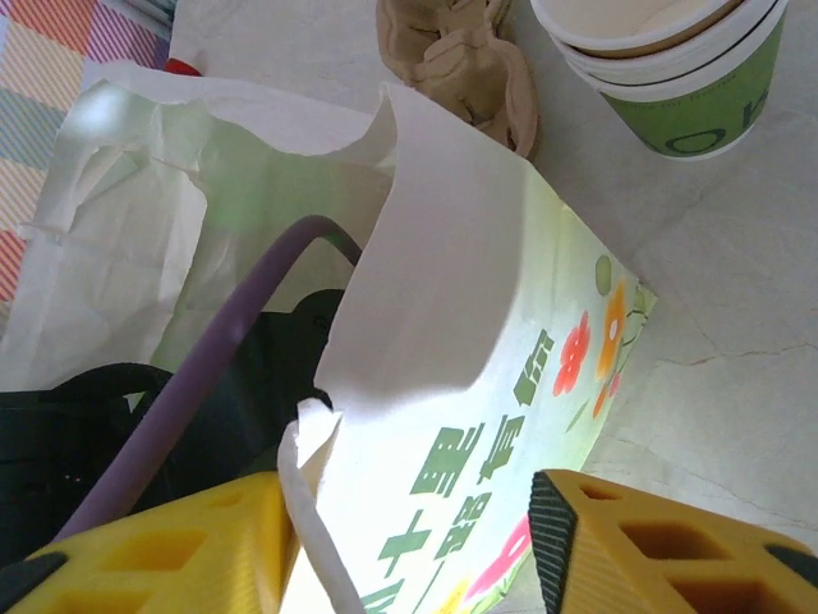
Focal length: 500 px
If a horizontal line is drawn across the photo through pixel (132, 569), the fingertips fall above it.
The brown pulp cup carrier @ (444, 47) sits 0.334 meters from the camera.
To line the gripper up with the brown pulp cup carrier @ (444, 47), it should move 0.024 meters right and 0.081 meters up.
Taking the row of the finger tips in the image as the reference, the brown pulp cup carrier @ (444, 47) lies above it.
